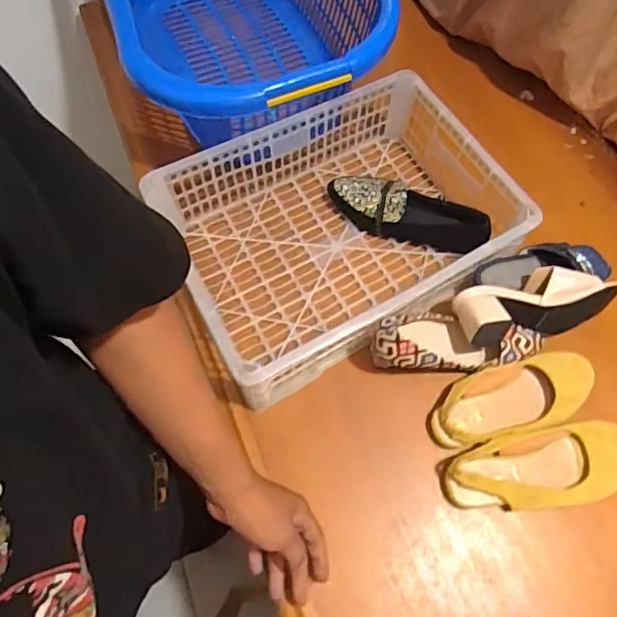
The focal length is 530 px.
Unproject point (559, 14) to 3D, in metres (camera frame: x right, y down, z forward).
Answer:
(0.363, -0.425, 0.688)

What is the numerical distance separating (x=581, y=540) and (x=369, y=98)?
64.2cm

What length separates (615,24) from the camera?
2.152ft

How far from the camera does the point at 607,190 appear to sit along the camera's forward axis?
0.84 meters

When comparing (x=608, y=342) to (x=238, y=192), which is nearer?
(x=608, y=342)

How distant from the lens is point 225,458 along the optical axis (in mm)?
534

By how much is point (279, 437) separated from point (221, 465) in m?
0.18

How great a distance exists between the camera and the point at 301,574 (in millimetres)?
633

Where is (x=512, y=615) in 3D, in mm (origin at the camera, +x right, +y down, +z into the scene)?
(230, 334, 645)

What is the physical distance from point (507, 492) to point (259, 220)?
0.50 m

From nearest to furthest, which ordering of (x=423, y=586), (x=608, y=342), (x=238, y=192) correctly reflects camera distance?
(x=423, y=586), (x=608, y=342), (x=238, y=192)

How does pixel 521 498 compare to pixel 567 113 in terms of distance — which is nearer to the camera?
pixel 521 498

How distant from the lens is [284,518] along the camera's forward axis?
0.58 meters

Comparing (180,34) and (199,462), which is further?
(180,34)

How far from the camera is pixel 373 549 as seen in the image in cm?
65.7

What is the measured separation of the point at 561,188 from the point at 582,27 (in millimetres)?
253

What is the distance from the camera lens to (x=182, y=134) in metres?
0.89

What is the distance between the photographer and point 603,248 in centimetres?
80.1

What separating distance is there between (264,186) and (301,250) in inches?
5.39

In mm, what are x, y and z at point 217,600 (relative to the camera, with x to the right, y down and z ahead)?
(-195, 624, 1302)

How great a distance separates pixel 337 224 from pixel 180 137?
0.32m

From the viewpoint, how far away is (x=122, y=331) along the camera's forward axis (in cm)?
45.3

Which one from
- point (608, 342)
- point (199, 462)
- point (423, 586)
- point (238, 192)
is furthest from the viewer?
point (238, 192)
